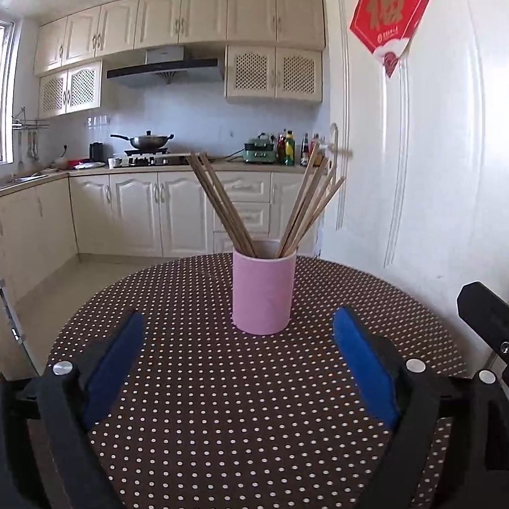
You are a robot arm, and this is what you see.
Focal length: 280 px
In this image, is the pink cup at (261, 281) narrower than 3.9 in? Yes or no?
Yes.

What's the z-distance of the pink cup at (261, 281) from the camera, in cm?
It's 33 cm away.

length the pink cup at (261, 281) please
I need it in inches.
My estimate is 5 in.

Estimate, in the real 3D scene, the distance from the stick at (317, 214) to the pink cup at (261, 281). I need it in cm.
Roughly 11 cm in a straight line.

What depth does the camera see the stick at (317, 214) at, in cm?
Estimated at 34 cm.

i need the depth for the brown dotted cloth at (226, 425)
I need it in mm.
I'd estimate 220 mm.

